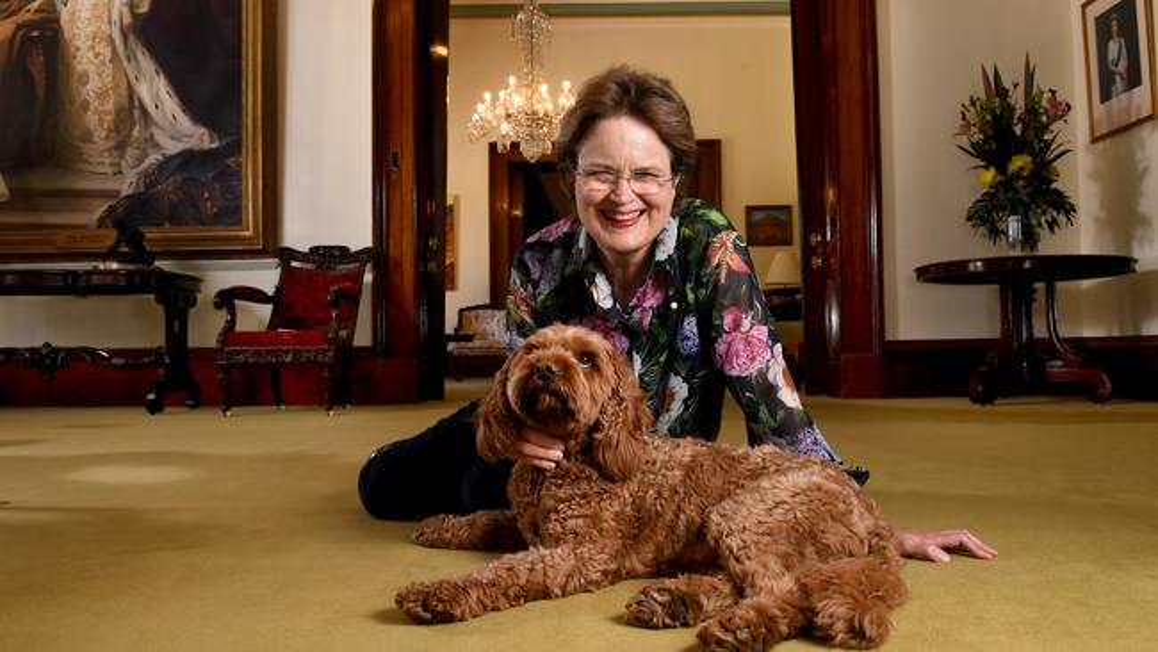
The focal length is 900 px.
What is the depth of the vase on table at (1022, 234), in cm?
555.1
